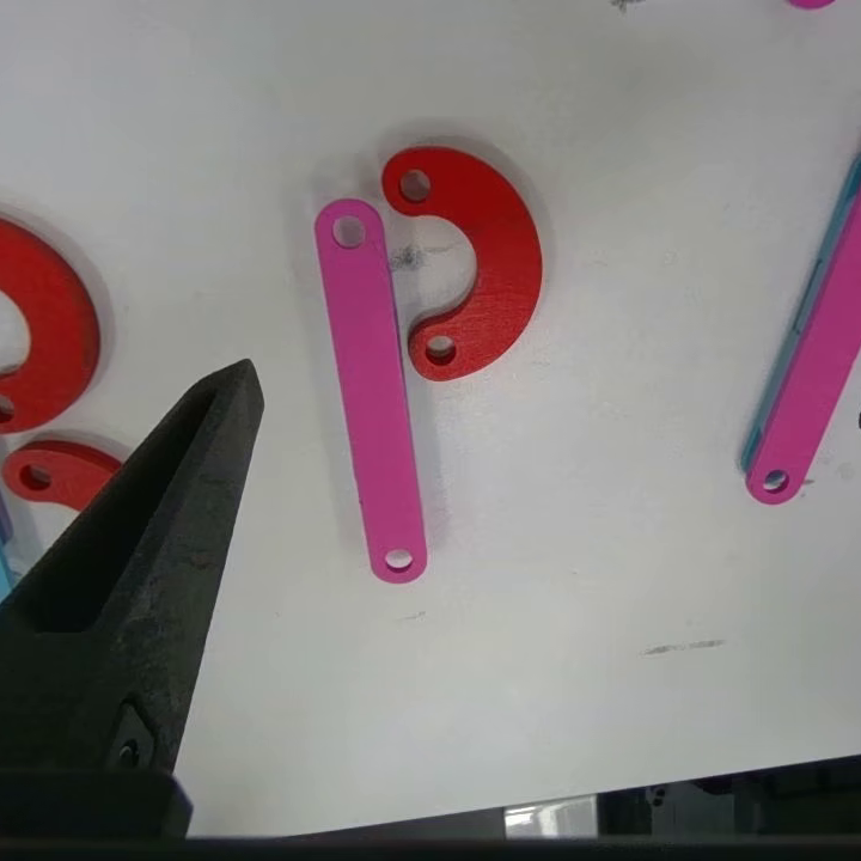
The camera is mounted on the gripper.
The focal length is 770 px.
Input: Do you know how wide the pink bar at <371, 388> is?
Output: 2.0 centimeters
